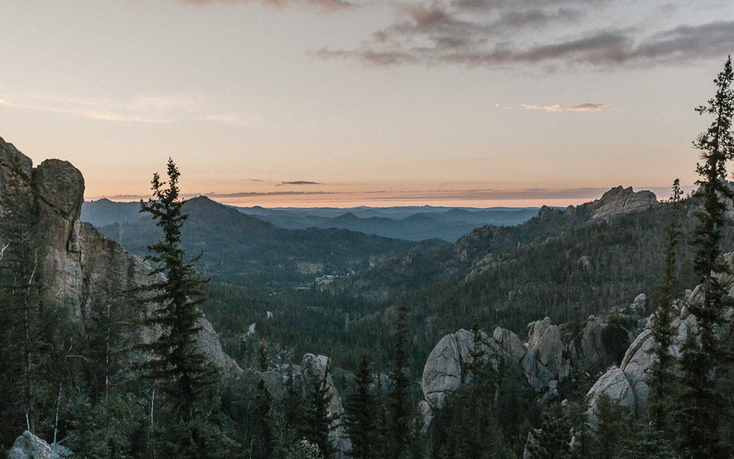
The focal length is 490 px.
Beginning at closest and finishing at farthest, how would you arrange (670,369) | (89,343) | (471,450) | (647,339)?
(670,369)
(471,450)
(89,343)
(647,339)

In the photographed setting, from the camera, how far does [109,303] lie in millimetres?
45308

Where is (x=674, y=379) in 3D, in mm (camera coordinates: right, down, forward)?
(16126, 7836, 24311)

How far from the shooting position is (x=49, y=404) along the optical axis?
38.6m

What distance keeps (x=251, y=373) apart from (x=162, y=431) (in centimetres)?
2274

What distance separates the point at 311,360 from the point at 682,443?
48.3 m

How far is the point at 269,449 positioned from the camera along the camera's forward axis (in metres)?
43.2

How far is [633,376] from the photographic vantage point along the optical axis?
2422 inches

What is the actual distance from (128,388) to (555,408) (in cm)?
5136

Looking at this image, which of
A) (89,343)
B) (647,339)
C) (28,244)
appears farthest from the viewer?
(647,339)

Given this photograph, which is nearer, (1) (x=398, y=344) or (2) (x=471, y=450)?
(2) (x=471, y=450)

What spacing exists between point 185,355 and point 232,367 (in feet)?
118

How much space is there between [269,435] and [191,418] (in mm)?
18921

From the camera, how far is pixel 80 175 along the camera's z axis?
47736mm

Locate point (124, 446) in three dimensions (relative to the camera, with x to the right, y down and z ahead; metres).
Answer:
(-15.17, 13.70, 32.64)

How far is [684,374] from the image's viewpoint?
23.4m

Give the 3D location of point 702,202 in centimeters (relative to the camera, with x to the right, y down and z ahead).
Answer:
(1718, -135, 2347)

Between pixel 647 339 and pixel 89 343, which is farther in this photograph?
pixel 647 339

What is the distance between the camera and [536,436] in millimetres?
31884

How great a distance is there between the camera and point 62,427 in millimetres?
39188

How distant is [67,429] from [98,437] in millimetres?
17147

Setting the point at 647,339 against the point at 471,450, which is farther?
the point at 647,339

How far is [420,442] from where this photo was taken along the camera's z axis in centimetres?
4409
